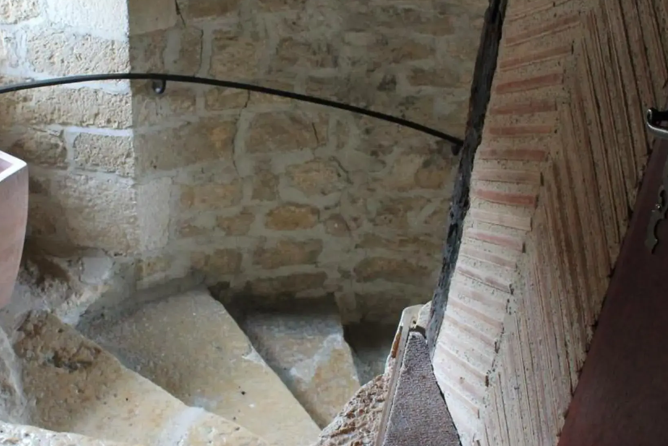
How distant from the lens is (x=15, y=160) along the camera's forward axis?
9.36ft

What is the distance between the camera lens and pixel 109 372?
10.1 ft

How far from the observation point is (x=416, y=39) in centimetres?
326

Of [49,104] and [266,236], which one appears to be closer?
[49,104]

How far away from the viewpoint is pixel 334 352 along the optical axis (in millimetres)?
3690

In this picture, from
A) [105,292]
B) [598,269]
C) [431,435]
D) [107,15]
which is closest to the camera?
[598,269]

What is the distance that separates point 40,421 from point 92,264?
71cm

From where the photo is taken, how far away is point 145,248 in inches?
134

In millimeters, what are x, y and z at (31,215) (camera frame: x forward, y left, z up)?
(3339, 1138, 27)

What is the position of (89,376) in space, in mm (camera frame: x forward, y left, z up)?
(3050, 836, -527)

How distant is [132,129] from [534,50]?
187cm

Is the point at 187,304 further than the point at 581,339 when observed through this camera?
Yes

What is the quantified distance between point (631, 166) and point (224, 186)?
7.97 feet

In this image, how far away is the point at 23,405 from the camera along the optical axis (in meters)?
2.84

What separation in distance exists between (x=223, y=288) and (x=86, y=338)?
26.8 inches

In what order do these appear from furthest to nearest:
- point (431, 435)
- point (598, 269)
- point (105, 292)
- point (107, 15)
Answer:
1. point (105, 292)
2. point (107, 15)
3. point (431, 435)
4. point (598, 269)

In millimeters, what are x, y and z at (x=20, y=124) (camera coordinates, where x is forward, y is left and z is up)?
(3113, 1100, 345)

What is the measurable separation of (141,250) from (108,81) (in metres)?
0.71

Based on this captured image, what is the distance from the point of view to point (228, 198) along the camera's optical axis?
3488 mm

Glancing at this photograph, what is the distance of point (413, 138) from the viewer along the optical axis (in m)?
3.49

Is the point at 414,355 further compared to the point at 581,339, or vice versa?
the point at 414,355

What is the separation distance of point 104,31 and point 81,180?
0.61m

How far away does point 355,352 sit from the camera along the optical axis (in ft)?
12.8
